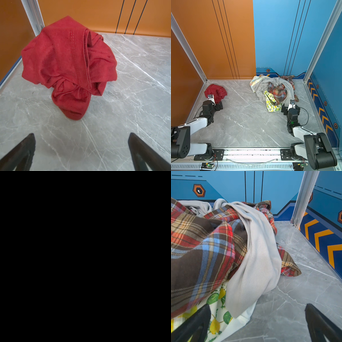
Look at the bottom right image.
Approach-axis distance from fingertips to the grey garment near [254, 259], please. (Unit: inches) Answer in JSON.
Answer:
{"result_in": 3.7}
